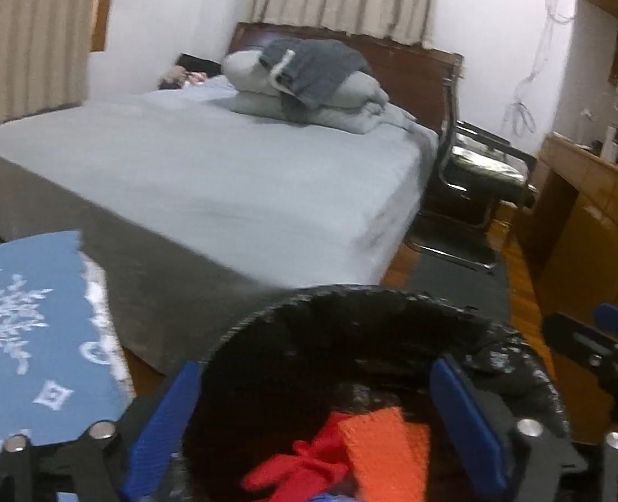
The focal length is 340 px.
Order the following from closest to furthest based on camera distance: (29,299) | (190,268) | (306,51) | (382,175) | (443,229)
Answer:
(29,299)
(190,268)
(382,175)
(306,51)
(443,229)

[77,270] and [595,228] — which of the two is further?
[595,228]

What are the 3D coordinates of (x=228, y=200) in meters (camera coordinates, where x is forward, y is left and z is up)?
(0.606, 0.148, 0.092)

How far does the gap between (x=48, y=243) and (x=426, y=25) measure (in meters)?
2.393

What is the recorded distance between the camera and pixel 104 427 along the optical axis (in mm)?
69

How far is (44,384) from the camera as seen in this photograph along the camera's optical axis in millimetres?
193

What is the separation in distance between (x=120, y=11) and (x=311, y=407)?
276.4 cm

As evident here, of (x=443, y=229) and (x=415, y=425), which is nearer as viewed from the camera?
(x=415, y=425)

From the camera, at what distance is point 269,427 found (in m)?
0.285

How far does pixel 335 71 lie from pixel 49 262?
129.6cm

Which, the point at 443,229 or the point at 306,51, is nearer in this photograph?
the point at 306,51

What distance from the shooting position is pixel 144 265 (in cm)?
59.0

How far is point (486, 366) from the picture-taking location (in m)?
0.284

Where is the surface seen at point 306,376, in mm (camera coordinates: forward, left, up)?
(329, 3, -128)

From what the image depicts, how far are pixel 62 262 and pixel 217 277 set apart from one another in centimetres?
24.7

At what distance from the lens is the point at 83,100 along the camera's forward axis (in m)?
1.748

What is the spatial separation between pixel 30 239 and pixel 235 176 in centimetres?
46.1

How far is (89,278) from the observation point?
329 mm

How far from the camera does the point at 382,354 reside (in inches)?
14.47

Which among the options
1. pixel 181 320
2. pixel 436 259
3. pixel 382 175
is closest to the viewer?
pixel 181 320

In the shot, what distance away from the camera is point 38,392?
0.608ft

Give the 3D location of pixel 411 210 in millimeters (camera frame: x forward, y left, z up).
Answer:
(1427, -448, 180)

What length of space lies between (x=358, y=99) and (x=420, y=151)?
390 millimetres
